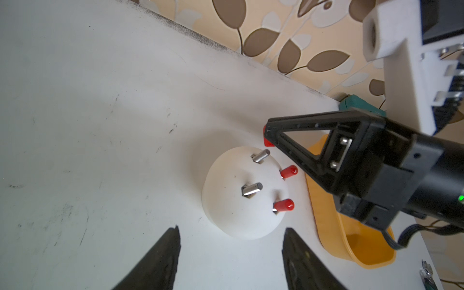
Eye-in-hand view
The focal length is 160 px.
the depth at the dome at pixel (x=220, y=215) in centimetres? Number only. 18.4
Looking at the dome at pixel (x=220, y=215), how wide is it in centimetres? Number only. 10.3
